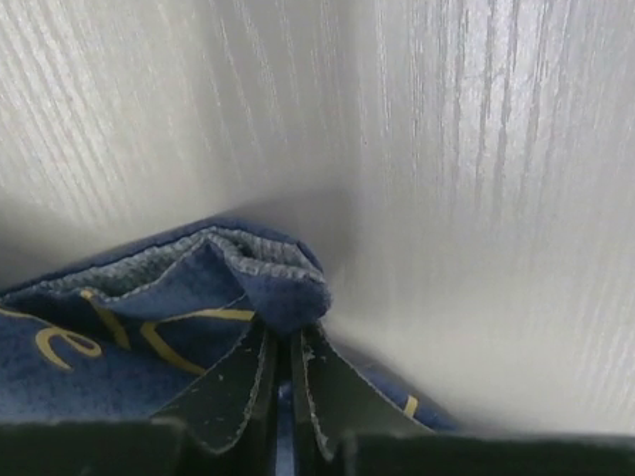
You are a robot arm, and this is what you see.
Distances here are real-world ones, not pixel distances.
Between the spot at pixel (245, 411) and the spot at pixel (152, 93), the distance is 6.5 centimetres.
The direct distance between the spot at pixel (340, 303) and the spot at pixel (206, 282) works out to 3.4 centimetres.
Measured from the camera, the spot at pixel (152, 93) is 10.8 centimetres away.
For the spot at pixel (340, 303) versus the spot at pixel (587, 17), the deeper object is the spot at pixel (340, 303).
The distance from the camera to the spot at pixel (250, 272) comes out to 12.1 centimetres.
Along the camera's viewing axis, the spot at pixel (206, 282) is 13.1 centimetres out.
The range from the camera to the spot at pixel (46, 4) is 9.8 centimetres.
